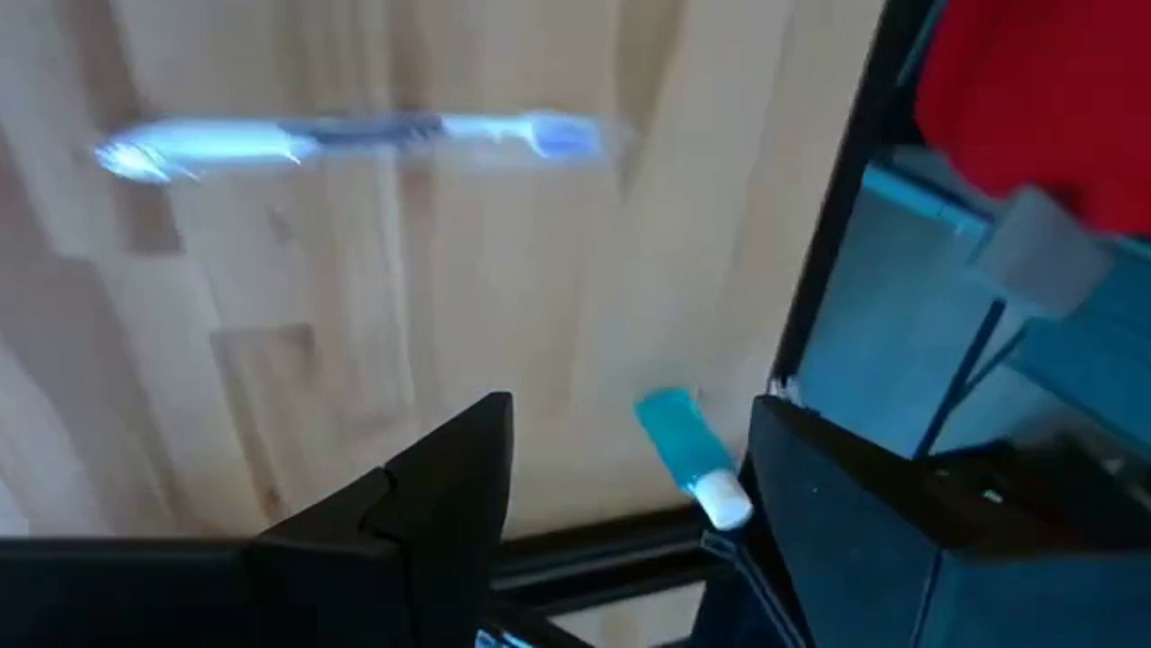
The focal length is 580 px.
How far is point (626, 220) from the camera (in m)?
0.292
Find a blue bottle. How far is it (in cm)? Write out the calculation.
Position in the image: (693, 452)
Endpoints: (656, 391), (737, 527)
Apparent size = √((737 - 656)² + (527 - 391)²) = 158 px
Actual size ≈ 9.2 cm
Distance = focal length × actual size / apparent size = 580 × 9.2 / 158 = 33.8 cm
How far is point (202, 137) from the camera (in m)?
0.219
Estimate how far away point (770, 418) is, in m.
0.096
